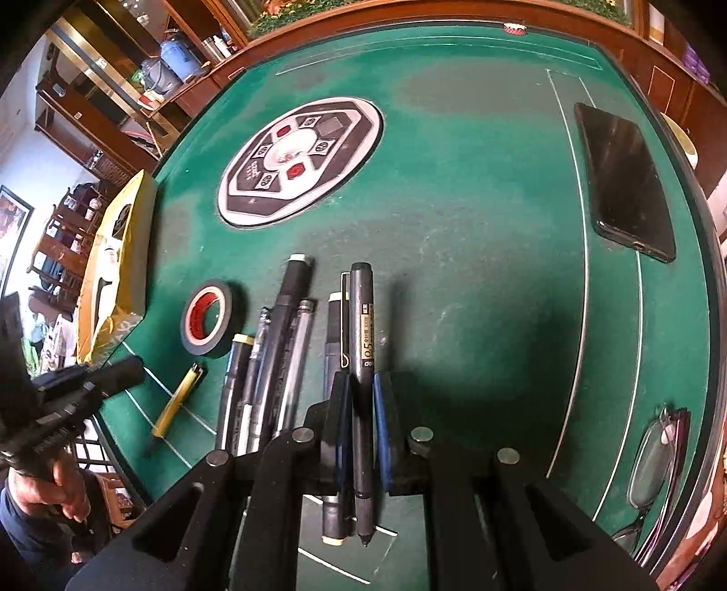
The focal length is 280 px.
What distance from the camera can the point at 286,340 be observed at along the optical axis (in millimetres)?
166

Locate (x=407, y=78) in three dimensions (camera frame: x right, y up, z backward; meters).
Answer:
(0.052, 0.260, -0.239)

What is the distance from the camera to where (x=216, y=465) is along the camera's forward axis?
0.061 metres

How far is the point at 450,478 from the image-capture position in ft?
0.197

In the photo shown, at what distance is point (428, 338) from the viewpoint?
0.484 feet

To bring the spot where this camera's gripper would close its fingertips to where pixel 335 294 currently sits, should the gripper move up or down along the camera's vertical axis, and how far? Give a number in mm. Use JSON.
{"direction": "up", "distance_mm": 43}

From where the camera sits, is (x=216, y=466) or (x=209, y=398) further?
(x=209, y=398)

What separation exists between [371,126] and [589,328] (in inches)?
9.34

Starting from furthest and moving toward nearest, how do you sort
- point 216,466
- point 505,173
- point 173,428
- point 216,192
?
point 216,192 > point 173,428 > point 505,173 > point 216,466

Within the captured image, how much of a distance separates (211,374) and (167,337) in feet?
0.278

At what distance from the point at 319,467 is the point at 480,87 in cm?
32.7

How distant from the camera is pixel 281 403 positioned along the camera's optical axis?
0.515 ft

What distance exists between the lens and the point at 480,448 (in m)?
0.120

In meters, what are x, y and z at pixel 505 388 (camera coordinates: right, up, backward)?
(0.074, -0.042, -0.125)

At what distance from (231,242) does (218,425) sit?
0.156 m

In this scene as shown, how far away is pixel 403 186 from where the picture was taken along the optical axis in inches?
7.33

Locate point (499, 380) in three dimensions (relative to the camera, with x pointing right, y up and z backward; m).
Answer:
(0.070, -0.038, -0.128)

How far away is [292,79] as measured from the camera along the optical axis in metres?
0.339

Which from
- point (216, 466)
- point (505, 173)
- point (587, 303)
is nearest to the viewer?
point (216, 466)

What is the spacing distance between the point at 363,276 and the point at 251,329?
0.105 meters

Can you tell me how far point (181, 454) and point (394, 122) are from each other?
34.8 centimetres

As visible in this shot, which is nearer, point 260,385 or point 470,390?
point 470,390

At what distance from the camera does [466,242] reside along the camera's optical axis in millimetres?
158

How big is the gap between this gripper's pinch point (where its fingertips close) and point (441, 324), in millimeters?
53

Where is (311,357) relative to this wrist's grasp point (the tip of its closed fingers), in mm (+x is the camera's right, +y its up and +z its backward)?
(-31, 6, -37)

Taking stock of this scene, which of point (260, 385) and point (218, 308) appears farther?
point (218, 308)

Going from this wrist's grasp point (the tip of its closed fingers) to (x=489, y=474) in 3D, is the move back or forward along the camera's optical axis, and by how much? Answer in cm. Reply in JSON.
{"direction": "back", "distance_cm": 6.6}
